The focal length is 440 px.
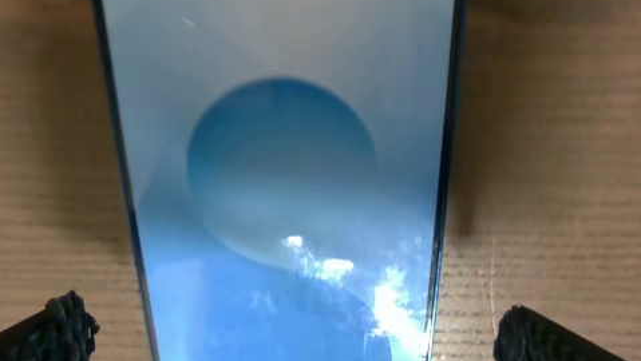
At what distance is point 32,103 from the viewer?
101 mm

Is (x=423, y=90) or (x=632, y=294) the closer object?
(x=423, y=90)

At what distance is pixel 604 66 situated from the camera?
10.2 centimetres

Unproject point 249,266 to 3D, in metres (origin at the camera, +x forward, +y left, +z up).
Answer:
(0.109, 0.018, -0.022)

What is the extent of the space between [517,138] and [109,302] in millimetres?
117

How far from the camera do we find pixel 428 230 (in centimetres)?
10.9

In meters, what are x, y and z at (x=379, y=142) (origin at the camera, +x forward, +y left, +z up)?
(0.099, -0.013, 0.009)

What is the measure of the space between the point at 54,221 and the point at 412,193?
93 millimetres

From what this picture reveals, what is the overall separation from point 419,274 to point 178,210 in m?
0.062

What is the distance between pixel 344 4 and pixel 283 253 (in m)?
0.059

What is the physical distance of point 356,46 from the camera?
0.091m

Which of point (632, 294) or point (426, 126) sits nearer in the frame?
point (426, 126)

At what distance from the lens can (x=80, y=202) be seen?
0.110 metres

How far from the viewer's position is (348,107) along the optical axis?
9.6cm

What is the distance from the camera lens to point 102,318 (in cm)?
12.2

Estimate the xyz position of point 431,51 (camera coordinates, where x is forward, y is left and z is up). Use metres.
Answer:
(0.093, -0.023, 0.027)

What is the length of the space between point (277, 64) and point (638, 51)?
8.1cm

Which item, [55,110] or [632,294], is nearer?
[55,110]

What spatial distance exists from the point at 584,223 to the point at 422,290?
0.045m

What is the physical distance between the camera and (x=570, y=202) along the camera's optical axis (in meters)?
0.113

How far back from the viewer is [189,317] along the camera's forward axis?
114mm
